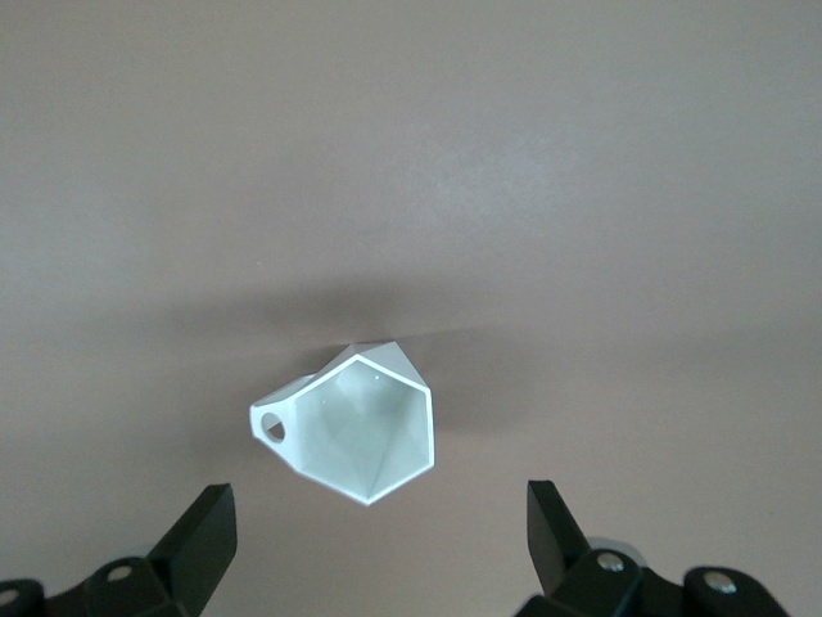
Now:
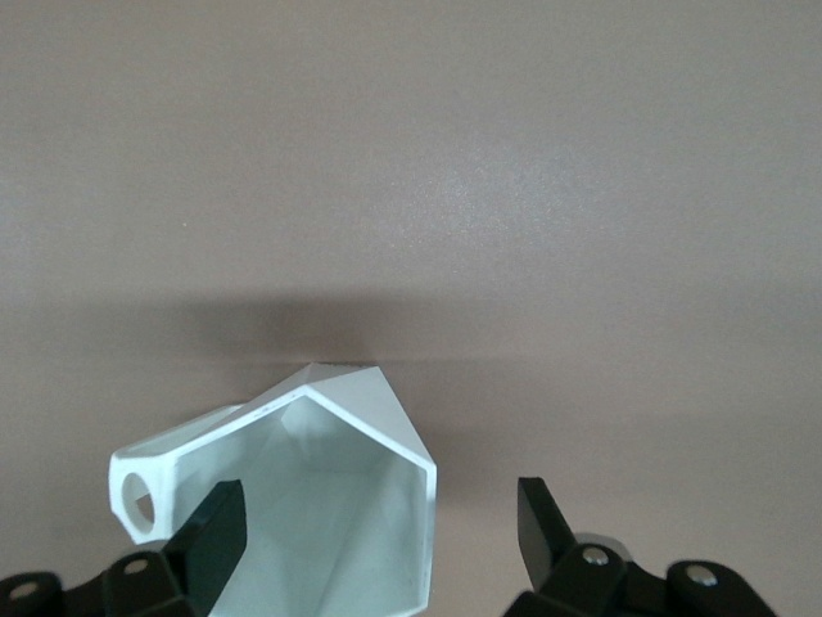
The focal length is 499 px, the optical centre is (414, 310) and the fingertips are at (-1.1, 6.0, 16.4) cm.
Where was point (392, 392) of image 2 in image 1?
[406, 358]
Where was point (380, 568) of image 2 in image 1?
[408, 456]
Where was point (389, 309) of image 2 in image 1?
[403, 294]
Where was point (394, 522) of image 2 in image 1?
[415, 435]
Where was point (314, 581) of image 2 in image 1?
[374, 463]
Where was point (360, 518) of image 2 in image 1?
[395, 432]
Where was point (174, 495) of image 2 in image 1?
[295, 422]
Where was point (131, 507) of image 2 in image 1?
[267, 432]
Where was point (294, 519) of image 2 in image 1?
[356, 436]
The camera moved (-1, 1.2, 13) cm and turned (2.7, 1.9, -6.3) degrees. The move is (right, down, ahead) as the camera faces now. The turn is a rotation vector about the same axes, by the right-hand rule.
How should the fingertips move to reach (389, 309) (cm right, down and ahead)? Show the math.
Same point in image 1: (403, 294)
Lens distortion: small
Corrected for the turn = (403, 294) rotated by (-2.7, -1.9, 6.3) degrees = (387, 315)
Disparity in y = 315 - 309 = 6 px, too small to triangulate
Estimated depth ≈ 23.9 cm
Right of the camera = (x - centre x) * depth / focal length = (389 - 414) * 23.9 / 499 = -1.2 cm
Down from the camera = (y - centre y) * depth / focal length = (309 - 310) * 23.9 / 499 = 0.0 cm
Offset = (right, down, depth) - fingertips = (-1.2, 0.0, 23.9) - (-1.1, 6.0, 16.4) = (-0.1, -6.0, 7.5) cm
If I closed now, would that point be between the fingertips? no
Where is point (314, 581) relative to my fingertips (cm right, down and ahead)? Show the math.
Same point in image 1: (374, 463)
Lens distortion: small
Corrected for the turn = (374, 463) rotated by (-2.7, -1.9, 6.3) degrees = (338, 483)
Disparity in y = 483 - 581 = -98 px
Pixels from centre = 483 - 310 = 173 px
Depth = (focal length * move down - pixels from centre * move ahead) / disparity = (499 * 1.2 - 173 * 13) / (-98) = (598.8 - 2249) / (-98) = -1650.2 / (-98) = 16.8 cm
Right of the camera = (x - centre x) * depth / focal length = (314 - 414) * 16.8 / 499 = -3.4 cm
Down from the camera = (y - centre y) * depth / focal length = (581 - 310) * 16.8 / 499 = 9.1 cm
Offset = (right, down, depth) - fingertips = (-3.4, 9.1, 16.8) - (-1.1, 6.0, 16.4) = (-2.3, 3.1, 0.4) cm
If I closed now, would that point be between the fingertips? no
